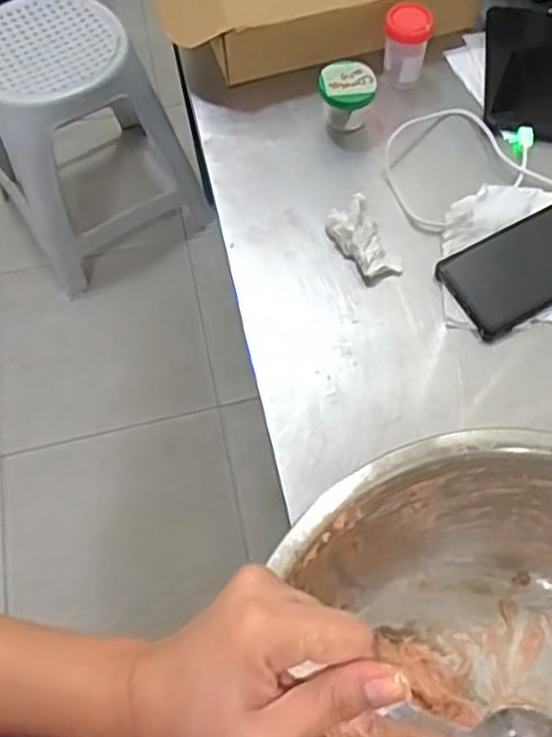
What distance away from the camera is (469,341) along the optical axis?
55.8 centimetres

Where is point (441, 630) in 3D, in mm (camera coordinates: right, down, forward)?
(105, 163, 470)

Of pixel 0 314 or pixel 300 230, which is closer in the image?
pixel 300 230

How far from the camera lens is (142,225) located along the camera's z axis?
1.487 metres

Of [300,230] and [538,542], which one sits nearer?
[538,542]

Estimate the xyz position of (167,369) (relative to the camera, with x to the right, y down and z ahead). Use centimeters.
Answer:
(-20.4, -0.2, 141.2)

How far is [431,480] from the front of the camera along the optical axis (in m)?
0.407

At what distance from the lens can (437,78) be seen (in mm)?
659

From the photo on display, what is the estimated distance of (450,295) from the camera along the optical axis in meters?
0.570

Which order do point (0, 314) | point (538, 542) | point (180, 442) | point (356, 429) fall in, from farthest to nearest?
point (0, 314), point (180, 442), point (356, 429), point (538, 542)

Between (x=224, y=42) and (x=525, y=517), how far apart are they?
1.480 feet

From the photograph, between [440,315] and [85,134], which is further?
[85,134]

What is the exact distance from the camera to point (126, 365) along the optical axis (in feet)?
4.700

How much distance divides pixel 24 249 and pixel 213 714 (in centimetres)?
141.6

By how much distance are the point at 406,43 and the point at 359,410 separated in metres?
0.330

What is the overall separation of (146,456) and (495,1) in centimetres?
97.5

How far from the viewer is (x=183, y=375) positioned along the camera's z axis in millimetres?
1404

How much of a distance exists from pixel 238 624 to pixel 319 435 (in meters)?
0.241

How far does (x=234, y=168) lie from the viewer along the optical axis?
2.092 ft

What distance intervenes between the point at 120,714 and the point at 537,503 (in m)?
0.260

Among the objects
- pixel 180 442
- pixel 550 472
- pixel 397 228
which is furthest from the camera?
pixel 180 442

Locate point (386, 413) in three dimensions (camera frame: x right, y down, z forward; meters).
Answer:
(0.083, 0.032, 0.540)

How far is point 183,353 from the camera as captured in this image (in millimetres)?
1419
